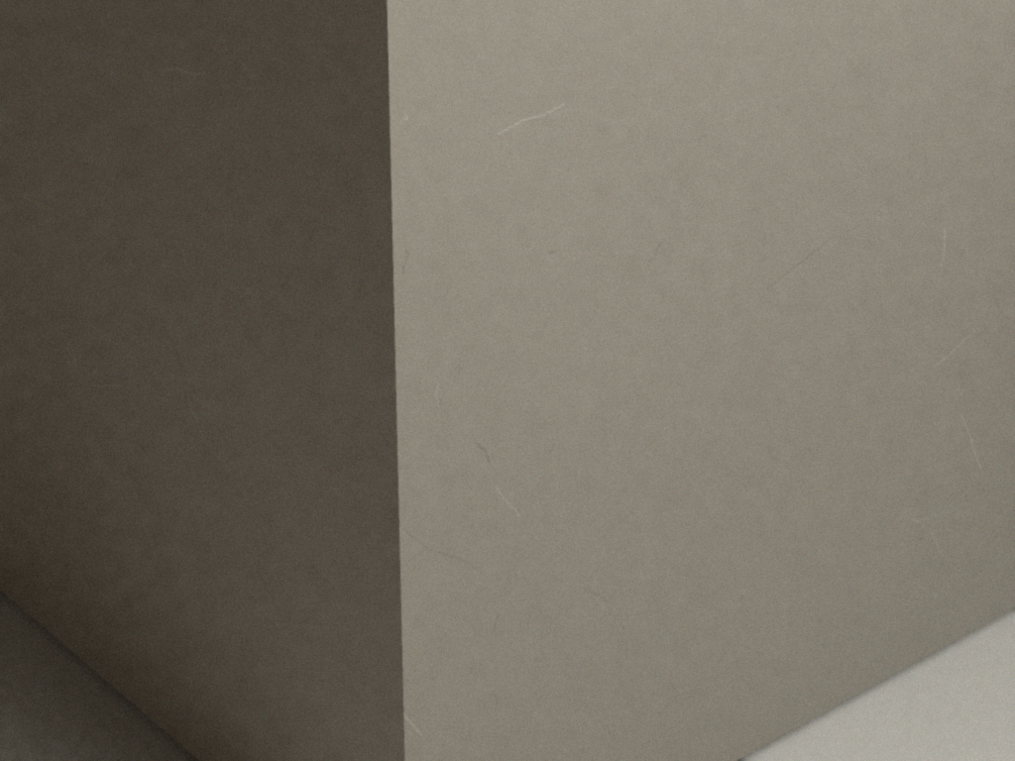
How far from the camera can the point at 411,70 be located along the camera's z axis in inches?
9.81

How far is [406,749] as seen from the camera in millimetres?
291

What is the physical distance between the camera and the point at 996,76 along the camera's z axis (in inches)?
13.14

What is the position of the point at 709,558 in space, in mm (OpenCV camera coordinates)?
(34, 30, 325)

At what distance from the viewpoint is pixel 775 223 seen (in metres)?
0.307

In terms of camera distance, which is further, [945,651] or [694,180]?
[945,651]

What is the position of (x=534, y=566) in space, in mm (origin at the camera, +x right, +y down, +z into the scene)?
(4, 29, 296)

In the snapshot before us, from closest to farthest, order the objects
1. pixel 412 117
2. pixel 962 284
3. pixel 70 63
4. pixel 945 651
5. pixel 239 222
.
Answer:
pixel 412 117
pixel 239 222
pixel 70 63
pixel 962 284
pixel 945 651

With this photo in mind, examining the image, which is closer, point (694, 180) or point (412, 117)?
point (412, 117)

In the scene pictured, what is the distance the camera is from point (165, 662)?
0.349 m

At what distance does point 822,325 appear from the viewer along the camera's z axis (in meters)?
0.324

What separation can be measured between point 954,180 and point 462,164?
0.113 metres

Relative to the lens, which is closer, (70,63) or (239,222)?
(239,222)

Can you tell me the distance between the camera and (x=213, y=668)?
334 millimetres

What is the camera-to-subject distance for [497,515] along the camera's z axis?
28.7 centimetres

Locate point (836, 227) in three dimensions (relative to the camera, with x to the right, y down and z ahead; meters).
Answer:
(0.054, -0.025, 0.318)

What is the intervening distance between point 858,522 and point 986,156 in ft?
0.229

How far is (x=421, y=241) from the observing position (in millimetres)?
260

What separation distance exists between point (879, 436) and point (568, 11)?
0.387 feet

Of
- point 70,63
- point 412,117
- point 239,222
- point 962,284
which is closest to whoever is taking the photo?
point 412,117

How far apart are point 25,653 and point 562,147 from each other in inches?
6.93

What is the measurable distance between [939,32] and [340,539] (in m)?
0.130
